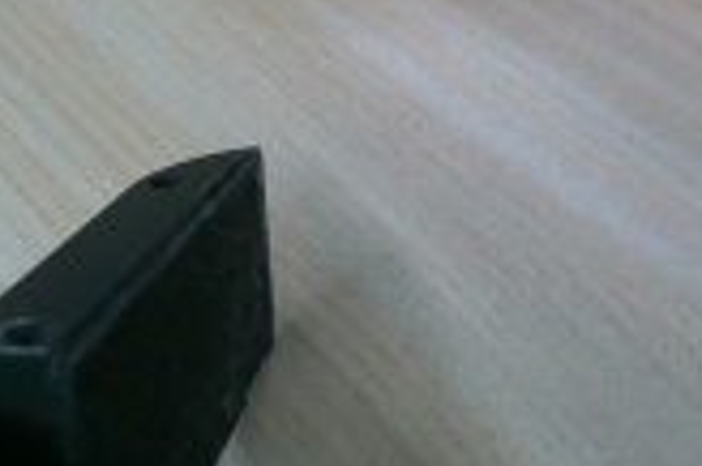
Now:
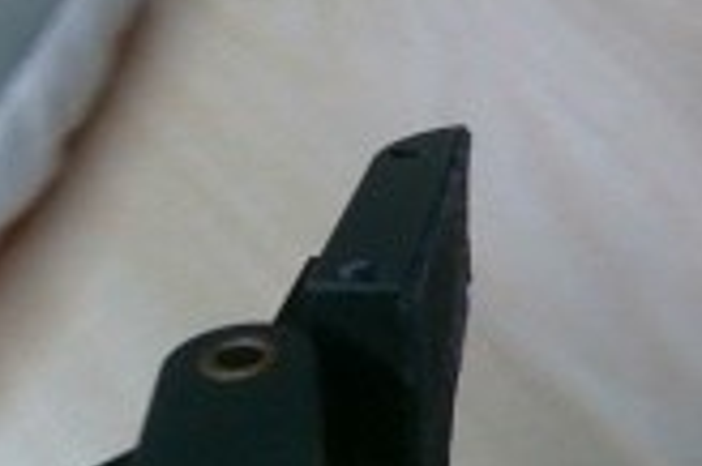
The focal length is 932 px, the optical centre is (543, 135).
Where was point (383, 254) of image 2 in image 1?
on the gripper
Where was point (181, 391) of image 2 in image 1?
on the gripper
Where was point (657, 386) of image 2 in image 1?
out of view
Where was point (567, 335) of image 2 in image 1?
out of view
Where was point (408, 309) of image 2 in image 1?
on the gripper
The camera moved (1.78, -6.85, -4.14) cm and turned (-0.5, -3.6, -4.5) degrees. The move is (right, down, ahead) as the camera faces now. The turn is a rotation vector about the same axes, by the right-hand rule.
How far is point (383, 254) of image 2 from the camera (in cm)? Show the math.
Same point in image 1: it moves with the camera, so can't triangulate
Depth ≈ 7.5 cm
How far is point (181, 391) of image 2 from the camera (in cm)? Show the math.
Same point in image 1: it moves with the camera, so can't triangulate
Depth ≈ 6.3 cm
